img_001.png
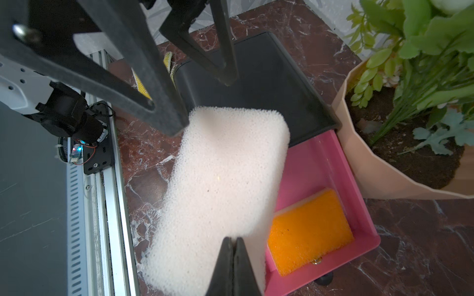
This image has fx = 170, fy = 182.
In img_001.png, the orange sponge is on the right.
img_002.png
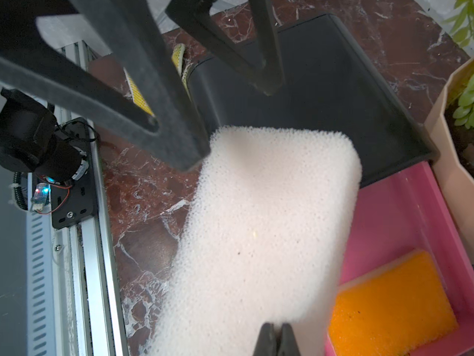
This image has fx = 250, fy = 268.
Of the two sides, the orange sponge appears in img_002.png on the right.
